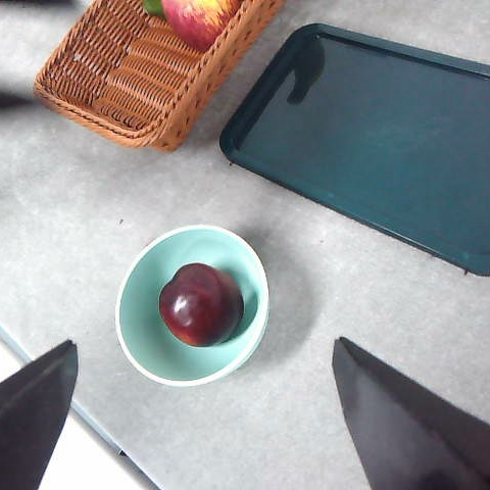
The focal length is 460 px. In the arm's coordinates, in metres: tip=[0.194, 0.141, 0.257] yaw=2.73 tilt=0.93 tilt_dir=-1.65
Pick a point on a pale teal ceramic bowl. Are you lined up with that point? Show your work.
Pale teal ceramic bowl: at (168, 361)
Spot straight below the gripper: (339, 436)
Error right in the image ~ -0.112 m
Error up in the image ~ 0.051 m
Image right, in the arm's axes = (cos(yaw), sin(yaw)) = (cos(2.73), sin(2.73)) = (-0.916, 0.400)
Image up, in the arm's axes = (-sin(yaw), cos(yaw)) = (-0.400, -0.916)
Move = error right * image right + error up * image up = -0.112 * (-0.916, 0.400) + 0.051 * (-0.400, -0.916) = (0.082, -0.092) m
Target = tip + move = (0.194, 0.141) + (0.082, -0.092) = (0.276, 0.049) m
Length of the move = sqrt(0.082**2 + (-0.092)**2) = 0.123 m
Lined up (within 0.02 m)? 0.123 >= 0.02, so no
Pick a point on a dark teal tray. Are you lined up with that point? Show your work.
Dark teal tray: at (399, 137)
Spot straight below the gripper: (339, 436)
Error right in the image ~ 0.078 m
Error up in the image ~ 0.225 m
Image right, in the arm's axes = (cos(yaw), sin(yaw)) = (cos(2.73), sin(2.73)) = (-0.916, 0.400)
Image up, in the arm's axes = (-sin(yaw), cos(yaw)) = (-0.400, -0.916)
Move = error right * image right + error up * image up = 0.078 * (-0.916, 0.400) + 0.225 * (-0.400, -0.916) = (-0.161, -0.175) m
Target = tip + move = (0.194, 0.141) + (-0.161, -0.175) = (0.033, -0.034) m
Length of the move = sqrt((-0.161)**2 + (-0.175)**2) = 0.238 m
Lined up (within 0.02 m)? 0.238 >= 0.02, so no
